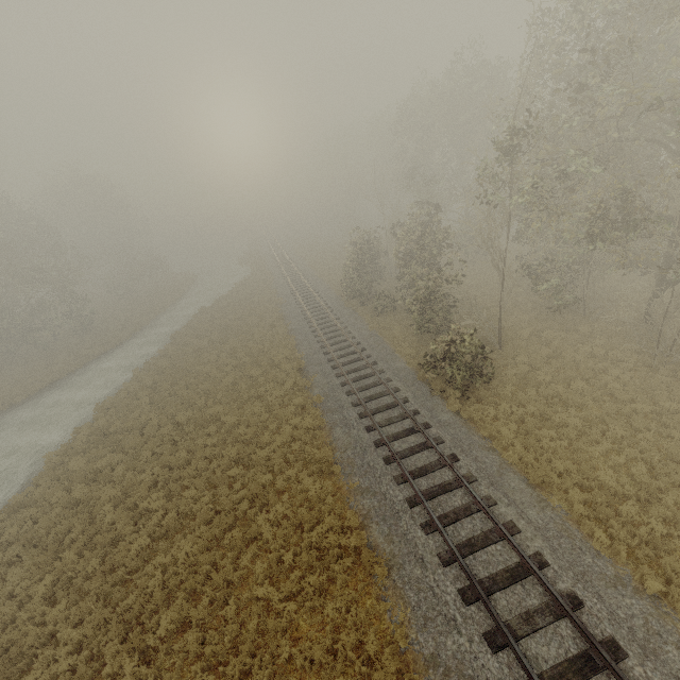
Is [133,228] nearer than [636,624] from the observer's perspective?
No

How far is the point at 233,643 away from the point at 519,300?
24304mm

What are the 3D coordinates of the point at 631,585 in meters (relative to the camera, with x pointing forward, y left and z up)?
(8.32, -7.14, -6.02)

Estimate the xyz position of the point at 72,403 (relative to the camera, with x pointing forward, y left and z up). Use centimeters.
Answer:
(2466, 1938, -458)

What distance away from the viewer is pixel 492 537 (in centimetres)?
970

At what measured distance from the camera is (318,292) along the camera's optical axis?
109 feet

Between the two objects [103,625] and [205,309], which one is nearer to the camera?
[103,625]

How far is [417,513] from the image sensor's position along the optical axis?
10844mm

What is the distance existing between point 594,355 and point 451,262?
9.12 meters

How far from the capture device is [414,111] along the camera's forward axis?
31625 millimetres

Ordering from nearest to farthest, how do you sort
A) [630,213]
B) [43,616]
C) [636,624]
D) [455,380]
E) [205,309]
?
[636,624] < [43,616] < [630,213] < [455,380] < [205,309]

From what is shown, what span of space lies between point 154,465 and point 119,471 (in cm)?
156

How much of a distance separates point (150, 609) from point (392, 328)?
1900cm

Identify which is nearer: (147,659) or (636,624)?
(636,624)

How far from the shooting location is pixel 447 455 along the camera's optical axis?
12594 millimetres

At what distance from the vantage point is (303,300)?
32250 millimetres

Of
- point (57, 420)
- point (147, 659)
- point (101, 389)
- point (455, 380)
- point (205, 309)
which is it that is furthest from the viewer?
point (205, 309)

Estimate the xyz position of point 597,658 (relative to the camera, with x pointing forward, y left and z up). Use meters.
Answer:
(7.12, -5.40, -6.66)

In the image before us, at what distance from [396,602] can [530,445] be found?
7461 millimetres

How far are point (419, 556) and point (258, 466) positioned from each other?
24.4 feet

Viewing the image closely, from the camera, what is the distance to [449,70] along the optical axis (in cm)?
2662

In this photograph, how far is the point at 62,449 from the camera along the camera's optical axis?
1844cm

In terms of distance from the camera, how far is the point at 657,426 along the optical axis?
41.3 feet
